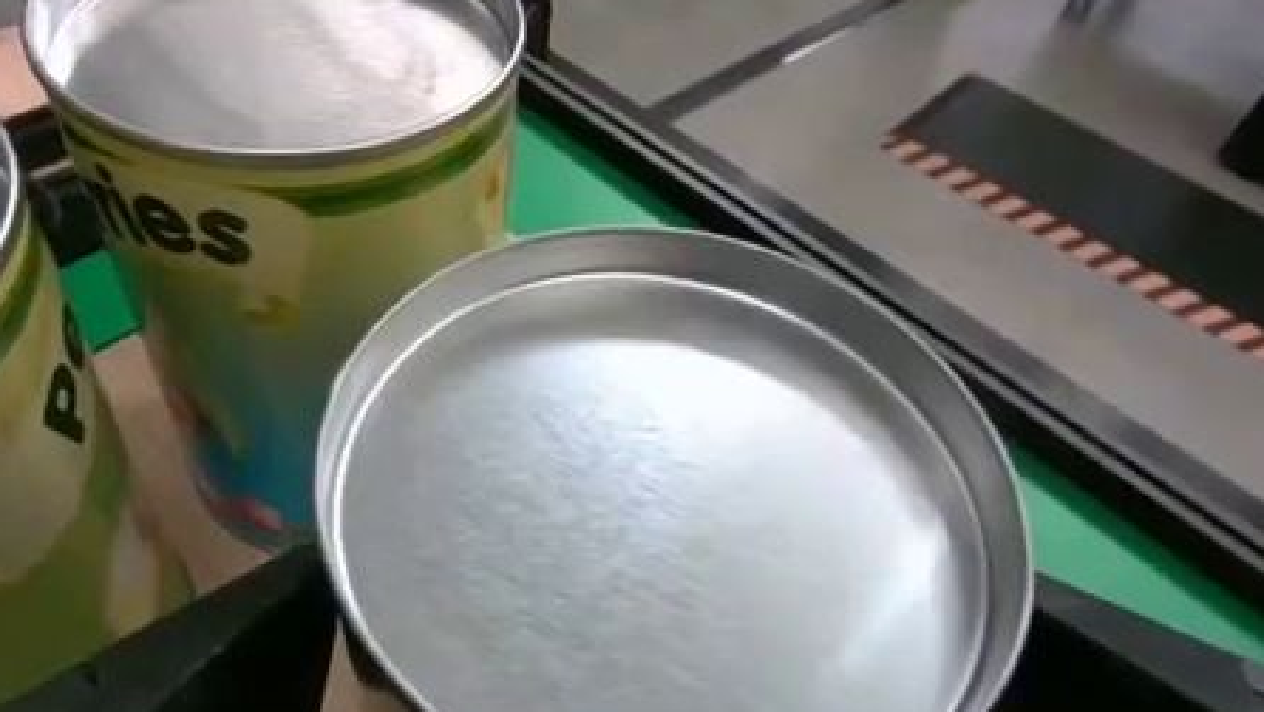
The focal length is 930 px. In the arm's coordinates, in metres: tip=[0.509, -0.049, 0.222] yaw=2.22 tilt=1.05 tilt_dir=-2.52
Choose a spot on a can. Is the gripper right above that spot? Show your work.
Can: pixel (656, 614)
Where the gripper would land: (659, 595)
Gap right in the picture ≈ -0.003 m
Gap up in the picture ≈ -0.014 m
Picture right, in the arm's axes = (cos(yaw), sin(yaw)) = (cos(2.22), sin(2.22)) = (-0.605, 0.797)
Picture up, in the arm's axes = (-sin(yaw), cos(yaw)) = (-0.797, -0.605)
Move = gap right × picture right + gap up × picture up = -0.003 × (-0.605, 0.797) + (-0.014) × (-0.797, -0.605) = (0.013, 0.006) m
New position = tip + move = (0.509, -0.049) + (0.013, 0.006) = (0.522, -0.043) m
Length of the move = √(0.013² + 0.006²) = 0.014 m
Lined up (within 0.02 m)? 0.014 < 0.02, so yes
